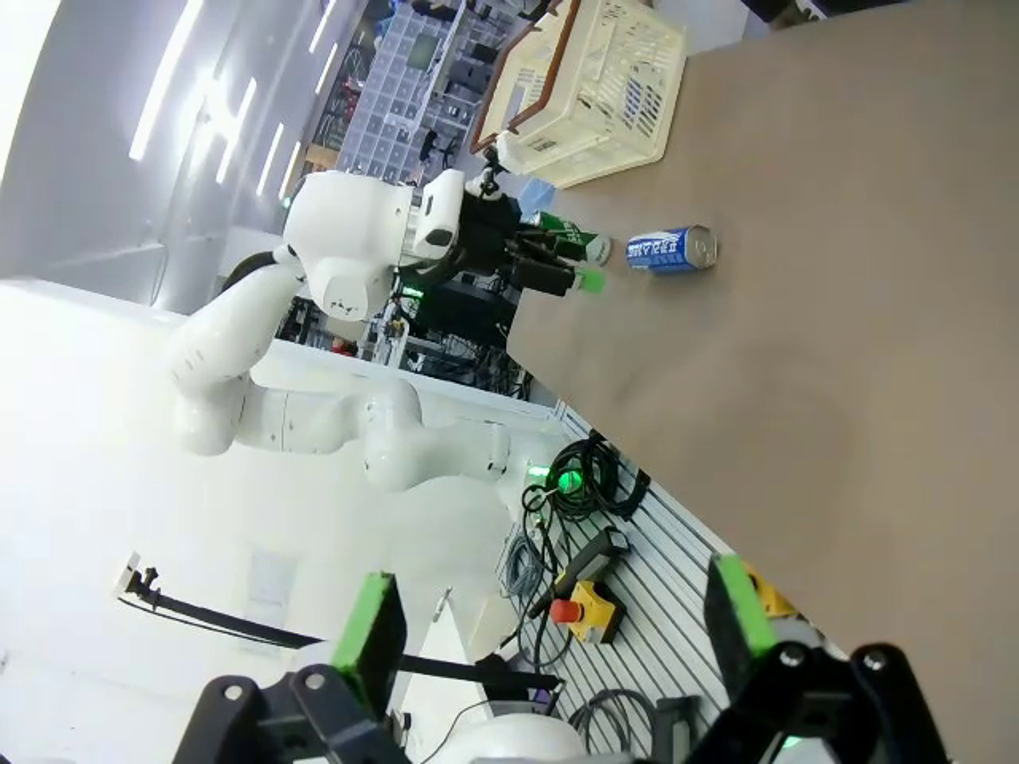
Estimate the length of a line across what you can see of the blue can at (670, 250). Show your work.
True size: about 5.5 cm
Opposite edges: (668, 230), (674, 273)
Apparent size = sqrt((674 - 668)^2 + (273 - 230)^2) = 43 px
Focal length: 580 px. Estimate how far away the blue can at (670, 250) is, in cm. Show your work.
Depth = focal length * true size / apparent size = 580 * 5.5 / 43 = 74.2 cm
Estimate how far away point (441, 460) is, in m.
1.009
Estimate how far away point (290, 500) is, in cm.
132.9
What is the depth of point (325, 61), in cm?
430.2
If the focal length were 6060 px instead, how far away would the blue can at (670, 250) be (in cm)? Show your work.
Depth = focal length * true size / apparent size = 6060 * 5.5 / 43 = 775.1 cm
